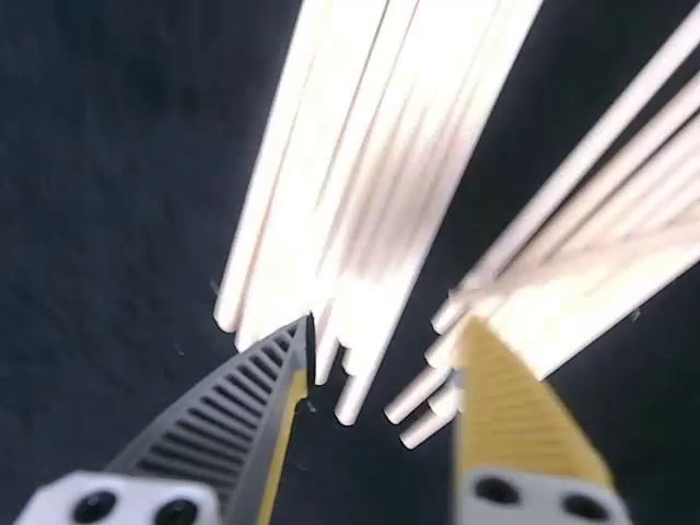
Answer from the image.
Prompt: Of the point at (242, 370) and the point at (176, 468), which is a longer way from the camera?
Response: The point at (242, 370)

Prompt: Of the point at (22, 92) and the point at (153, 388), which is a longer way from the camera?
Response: The point at (153, 388)

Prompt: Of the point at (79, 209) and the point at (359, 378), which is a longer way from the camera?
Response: The point at (359, 378)

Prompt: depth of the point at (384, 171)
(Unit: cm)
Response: 12.7 cm

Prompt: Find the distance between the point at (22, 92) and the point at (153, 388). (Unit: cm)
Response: 9.9 cm

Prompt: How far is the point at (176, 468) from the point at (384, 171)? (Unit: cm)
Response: 8.2 cm

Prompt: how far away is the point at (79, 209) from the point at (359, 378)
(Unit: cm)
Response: 10.0 cm

